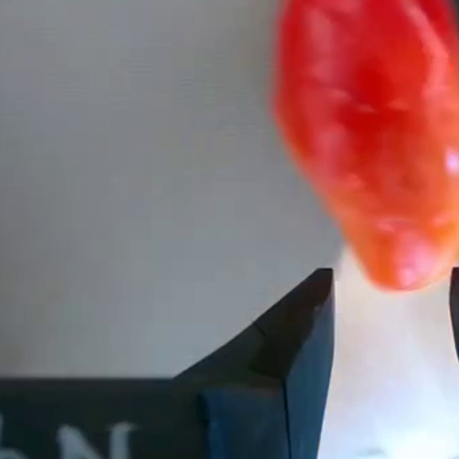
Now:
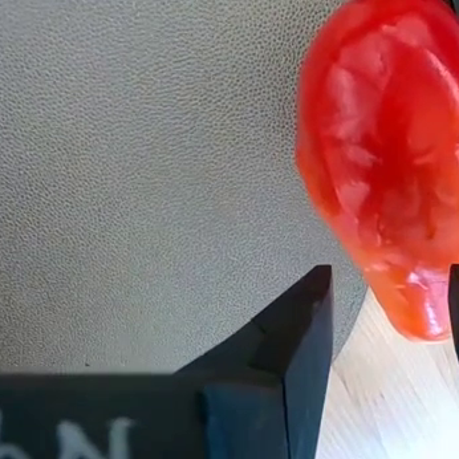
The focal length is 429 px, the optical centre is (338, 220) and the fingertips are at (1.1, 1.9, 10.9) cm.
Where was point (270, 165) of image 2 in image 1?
[247, 119]
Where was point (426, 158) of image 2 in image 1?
[400, 106]
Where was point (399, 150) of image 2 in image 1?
[374, 97]
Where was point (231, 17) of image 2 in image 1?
out of view
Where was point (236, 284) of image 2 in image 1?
[223, 246]
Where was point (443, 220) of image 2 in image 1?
[416, 167]
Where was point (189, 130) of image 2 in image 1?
[169, 79]
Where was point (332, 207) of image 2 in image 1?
[310, 152]
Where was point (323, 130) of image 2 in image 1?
[299, 74]
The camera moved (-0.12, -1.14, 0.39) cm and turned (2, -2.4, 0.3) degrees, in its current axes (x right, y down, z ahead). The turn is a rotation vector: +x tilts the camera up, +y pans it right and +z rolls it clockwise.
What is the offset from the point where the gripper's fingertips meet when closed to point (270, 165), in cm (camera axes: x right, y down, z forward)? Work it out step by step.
Same point in image 1: (247, 119)
Lens distortion: small
Without the rotation = (247, 119) rotated by (-2, 2.4, -0.3) degrees = (266, 136)
Shift in y = 136 − 165 = -29 px
Pixels from centre = 136 − 220 = -84 px
Depth = (focal length × move down − pixels from centre × move ahead) ÷ shift = (429 × (-1.14) − (-84) × 0.39) ÷ (-29) = (-489.06 − (-32.76)) ÷ (-29) = -456.3 ÷ (-29) = 15.7 cm
Right of the camera = (x − centre x) × depth ÷ focal length = (270 − 338) × 15.7 ÷ 429 = -2.5 cm
Down from the camera = (y − centre y) × depth ÷ focal length = (165 − 220) × 15.7 ÷ 429 = -2.0 cm
Offset = (right, down, depth) − fingertips = (-2.5, -2.0, 15.7) − (1.1, 1.9, 10.9) = (-3.6, -3.9, 4.8) cm
Between the fingers? no
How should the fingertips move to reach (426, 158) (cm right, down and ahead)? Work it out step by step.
Same point in image 1: (400, 106)
Lens distortion: small
Without the rotation = (400, 106) rotated by (-2, 2.4, -0.3) degrees = (417, 121)
Shift in y = 121 − 158 = -37 px
Pixels from centre = 121 − 220 = -99 px
Depth = (focal length × move down − pixels from centre × move ahead) ÷ shift = (429 × (-1.14) − (-99) × 0.39) ÷ (-37) = (-489.06 − (-38.61)) ÷ (-37) = -450.45 ÷ (-37) = 12.2 cm
Right of the camera = (x − centre x) × depth ÷ focal length = (426 − 338) × 12.2 ÷ 429 = 2.5 cm
Down from the camera = (y − centre y) × depth ÷ focal length = (158 − 220) × 12.2 ÷ 429 = -1.8 cm
Offset = (right, down, depth) − fingertips = (2.5, -1.8, 12.2) − (1.1, 1.9, 10.9) = (1.4, -3.7, 1.3) cm
Between the fingers? no
